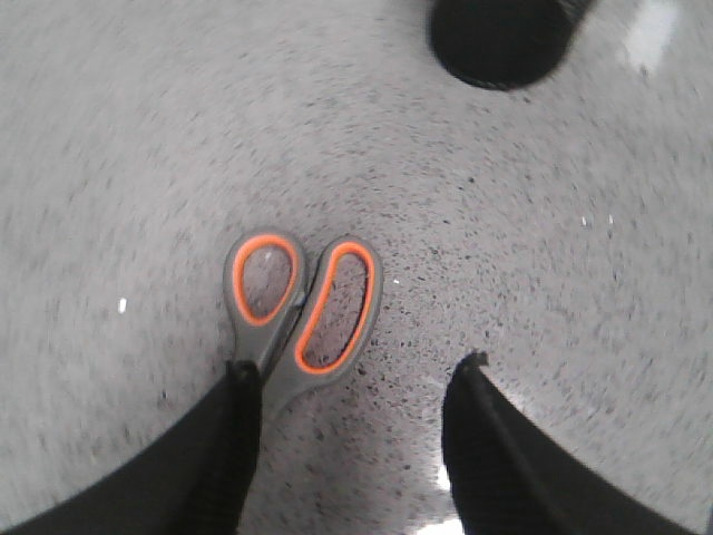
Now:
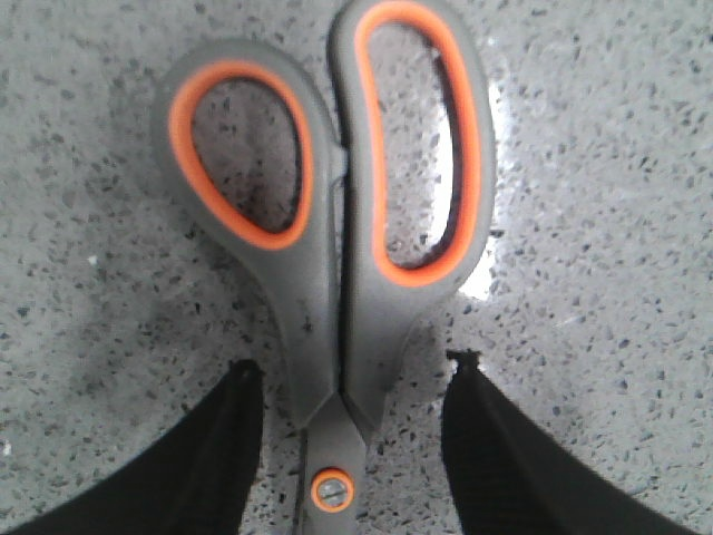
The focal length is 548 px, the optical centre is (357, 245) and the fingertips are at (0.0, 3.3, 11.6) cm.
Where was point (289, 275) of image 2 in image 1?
[252, 339]
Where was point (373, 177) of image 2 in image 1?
[313, 312]
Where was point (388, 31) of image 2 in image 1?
[351, 257]
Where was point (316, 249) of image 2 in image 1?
[271, 332]
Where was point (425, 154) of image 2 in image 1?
[344, 317]
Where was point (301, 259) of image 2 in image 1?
[261, 333]
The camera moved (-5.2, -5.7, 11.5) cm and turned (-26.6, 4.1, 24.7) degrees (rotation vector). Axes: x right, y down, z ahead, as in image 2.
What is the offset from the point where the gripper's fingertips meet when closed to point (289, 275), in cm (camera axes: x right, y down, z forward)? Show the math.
In image 1: (252, 339)
Lens distortion: small
Corrected for the turn = (252, 339) rotated by (26.6, -4.1, -24.7) degrees = (205, 133)
Shift in y = 133 - 275 = -142 px
Pixels from centre = 133 - 245 = -112 px
Depth = (focal length × move down - pixels from centre × move ahead) / shift = (548 × (-5.7) - (-112) × 11.5) / (-142) = (-3123.6 - (-1288)) / (-142) = -1835.6 / (-142) = 12.9 cm
Right of the camera = (x - centre x) × depth / focal length = (289 - 357) × 12.9 / 548 = -1.6 cm
Down from the camera = (y - centre y) × depth / focal length = (275 - 245) × 12.9 / 548 = 0.7 cm
Offset = (right, down, depth) - fingertips = (-1.6, 0.7, 12.9) - (0.0, 3.3, 11.6) = (-1.6, -2.6, 1.3) cm
Between the fingers? no
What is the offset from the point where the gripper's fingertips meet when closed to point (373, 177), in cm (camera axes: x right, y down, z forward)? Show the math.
In image 1: (313, 312)
Lens distortion: small
Corrected for the turn = (313, 312) rotated by (26.6, -4.1, -24.7) degrees = (248, 80)
Shift in x = 248 - 373 = -125 px
Pixels from centre = 248 - 357 = -109 px
Depth = (focal length × move right - pixels from centre × move ahead) / shift = (548 × (-5.2) - (-109) × 11.5) / (-125) = (-2849.6 - (-1253.5)) / (-125) = -1596.1 / (-125) = 12.8 cm
Right of the camera = (x - centre x) × depth / focal length = (373 - 357) × 12.8 / 548 = 0.4 cm
Down from the camera = (y - centre y) × depth / focal length = (177 - 245) × 12.8 / 548 = -1.6 cm
Offset = (right, down, depth) - fingertips = (0.4, -1.6, 12.8) - (0.0, 3.3, 11.6) = (0.4, -4.9, 1.2) cm
Between the fingers? no
